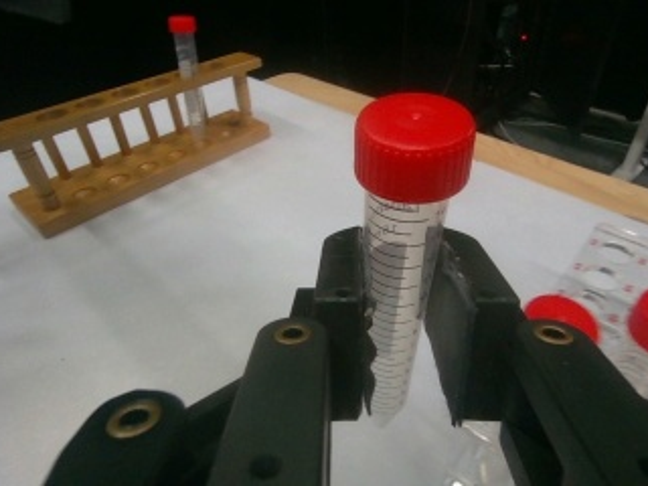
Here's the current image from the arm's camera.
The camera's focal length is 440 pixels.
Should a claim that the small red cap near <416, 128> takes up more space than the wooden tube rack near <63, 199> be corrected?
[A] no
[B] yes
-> B
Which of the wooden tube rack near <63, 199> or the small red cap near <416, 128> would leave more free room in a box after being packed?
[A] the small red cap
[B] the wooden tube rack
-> A
